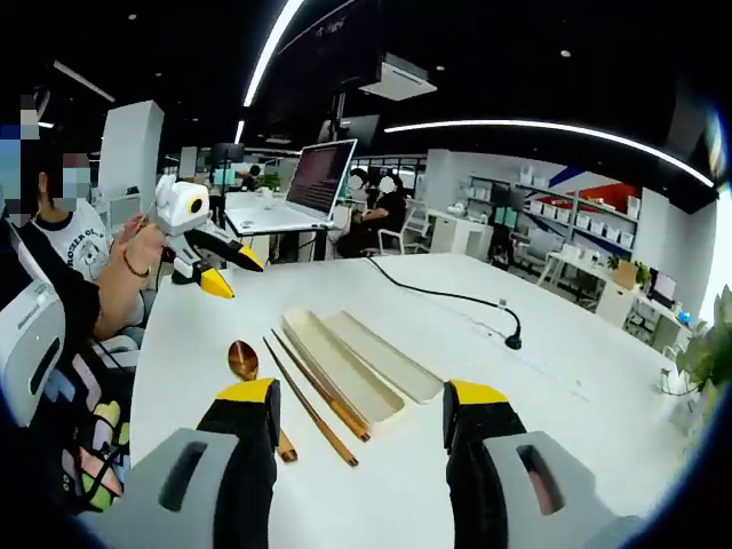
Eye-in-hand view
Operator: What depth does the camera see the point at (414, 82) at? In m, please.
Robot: It's roughly 2.25 meters from the lens.
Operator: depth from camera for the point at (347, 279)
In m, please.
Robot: Approximately 0.60 meters.
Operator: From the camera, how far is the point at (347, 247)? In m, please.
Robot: 2.15 meters, roughly.
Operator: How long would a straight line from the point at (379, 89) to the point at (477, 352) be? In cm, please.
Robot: Somewhere around 344 centimeters.
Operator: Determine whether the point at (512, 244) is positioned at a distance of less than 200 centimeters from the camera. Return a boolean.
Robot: False
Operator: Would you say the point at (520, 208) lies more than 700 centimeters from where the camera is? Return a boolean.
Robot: False
